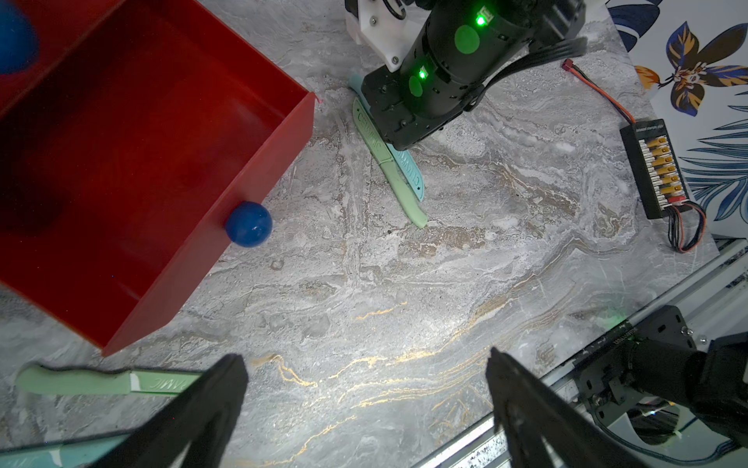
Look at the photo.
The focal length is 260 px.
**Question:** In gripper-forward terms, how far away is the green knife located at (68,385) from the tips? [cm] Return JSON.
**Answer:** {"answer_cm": 8.6}

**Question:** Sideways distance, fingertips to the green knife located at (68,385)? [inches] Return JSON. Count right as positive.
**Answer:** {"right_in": -10.6}

